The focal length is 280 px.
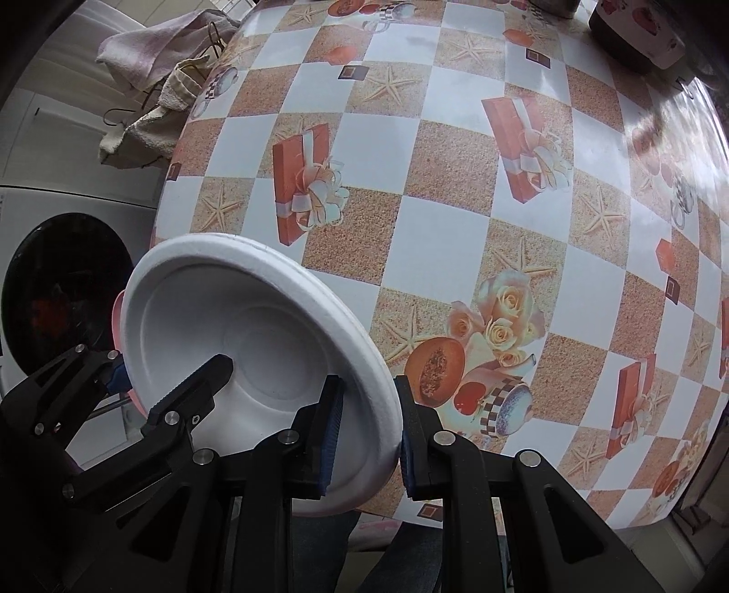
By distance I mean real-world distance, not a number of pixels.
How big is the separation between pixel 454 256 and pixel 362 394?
139mm

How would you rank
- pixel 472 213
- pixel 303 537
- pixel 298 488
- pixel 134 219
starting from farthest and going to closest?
1. pixel 134 219
2. pixel 303 537
3. pixel 472 213
4. pixel 298 488

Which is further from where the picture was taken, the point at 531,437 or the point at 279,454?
the point at 531,437

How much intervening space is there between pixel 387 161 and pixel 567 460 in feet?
0.987

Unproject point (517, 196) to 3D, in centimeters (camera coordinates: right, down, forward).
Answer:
(11.1, -8.4, 17.3)

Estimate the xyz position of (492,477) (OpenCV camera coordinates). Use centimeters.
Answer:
(3.5, 4.6, 6.3)

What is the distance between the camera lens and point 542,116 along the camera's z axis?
0.159 meters

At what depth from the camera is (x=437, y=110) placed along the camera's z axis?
0.176 m

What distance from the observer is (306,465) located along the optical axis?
69mm

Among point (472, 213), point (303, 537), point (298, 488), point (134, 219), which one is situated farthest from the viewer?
point (134, 219)

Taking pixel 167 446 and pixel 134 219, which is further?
pixel 134 219

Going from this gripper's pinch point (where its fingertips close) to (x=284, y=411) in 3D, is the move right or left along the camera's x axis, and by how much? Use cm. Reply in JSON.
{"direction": "left", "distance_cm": 4.7}

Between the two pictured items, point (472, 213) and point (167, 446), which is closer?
point (167, 446)

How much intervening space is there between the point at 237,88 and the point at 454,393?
1.181ft

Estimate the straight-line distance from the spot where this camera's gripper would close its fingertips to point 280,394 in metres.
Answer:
0.050

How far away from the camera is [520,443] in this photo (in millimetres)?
190

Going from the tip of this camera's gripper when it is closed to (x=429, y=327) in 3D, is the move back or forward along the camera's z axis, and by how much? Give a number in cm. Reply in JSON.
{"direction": "forward", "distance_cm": 6.7}

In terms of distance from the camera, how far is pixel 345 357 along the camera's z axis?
2.99 inches

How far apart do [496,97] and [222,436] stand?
315 mm

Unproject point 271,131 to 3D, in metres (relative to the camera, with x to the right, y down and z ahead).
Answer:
(-0.086, -0.161, 0.205)

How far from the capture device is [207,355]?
134mm

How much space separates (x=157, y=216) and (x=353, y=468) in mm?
308

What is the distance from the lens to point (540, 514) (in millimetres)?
43

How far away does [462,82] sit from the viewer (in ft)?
0.554

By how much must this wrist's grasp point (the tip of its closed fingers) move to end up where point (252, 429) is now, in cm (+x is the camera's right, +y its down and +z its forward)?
(-6.7, 3.2, 1.3)

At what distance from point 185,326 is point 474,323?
0.594ft

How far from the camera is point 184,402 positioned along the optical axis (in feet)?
0.324
